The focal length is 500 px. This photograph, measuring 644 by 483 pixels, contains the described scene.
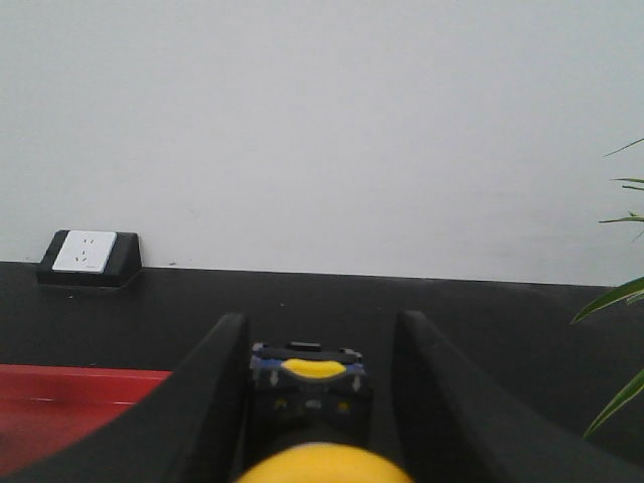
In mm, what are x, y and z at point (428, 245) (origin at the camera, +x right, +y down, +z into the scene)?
(190, 31, 909)

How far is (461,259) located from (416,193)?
0.502ft

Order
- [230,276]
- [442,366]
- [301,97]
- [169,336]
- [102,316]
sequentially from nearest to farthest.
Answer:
[442,366] → [169,336] → [102,316] → [301,97] → [230,276]

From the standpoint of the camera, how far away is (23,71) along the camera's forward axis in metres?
0.831

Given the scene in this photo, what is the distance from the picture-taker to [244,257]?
36.73 inches

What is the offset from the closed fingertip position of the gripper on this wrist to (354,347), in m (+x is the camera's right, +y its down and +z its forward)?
(0.043, 0.137, 0.573)

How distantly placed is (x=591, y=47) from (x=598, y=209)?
27.5 cm

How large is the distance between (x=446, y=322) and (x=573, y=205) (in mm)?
322

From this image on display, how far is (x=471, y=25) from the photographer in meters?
0.769

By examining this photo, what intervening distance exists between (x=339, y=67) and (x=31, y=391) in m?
0.617

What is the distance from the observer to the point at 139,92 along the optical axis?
2.732ft

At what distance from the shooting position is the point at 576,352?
0.705 metres

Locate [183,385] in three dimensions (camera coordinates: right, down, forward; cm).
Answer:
(-2.3, 2.6, 8.3)

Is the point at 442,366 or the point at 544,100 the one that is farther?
the point at 544,100

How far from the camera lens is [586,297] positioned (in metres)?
0.874

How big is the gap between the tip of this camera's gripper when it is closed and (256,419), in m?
0.028

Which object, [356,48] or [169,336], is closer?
[169,336]

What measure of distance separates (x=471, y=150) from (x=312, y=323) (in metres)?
0.394

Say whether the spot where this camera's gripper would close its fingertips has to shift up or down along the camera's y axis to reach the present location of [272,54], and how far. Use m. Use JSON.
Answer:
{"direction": "up", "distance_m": 0.307}

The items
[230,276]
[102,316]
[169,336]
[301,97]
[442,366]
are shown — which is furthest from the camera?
[230,276]

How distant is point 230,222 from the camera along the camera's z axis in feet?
2.989

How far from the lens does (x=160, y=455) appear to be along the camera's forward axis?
0.063 meters

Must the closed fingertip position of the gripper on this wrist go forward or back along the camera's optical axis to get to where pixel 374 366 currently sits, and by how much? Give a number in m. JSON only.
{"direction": "forward", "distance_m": 0.536}

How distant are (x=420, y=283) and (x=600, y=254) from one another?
32.7cm

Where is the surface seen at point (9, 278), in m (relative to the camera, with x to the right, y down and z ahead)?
(-0.558, 0.089, 0.889)

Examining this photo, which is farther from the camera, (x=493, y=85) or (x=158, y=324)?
(x=493, y=85)

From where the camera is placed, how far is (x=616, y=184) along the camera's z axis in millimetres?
860
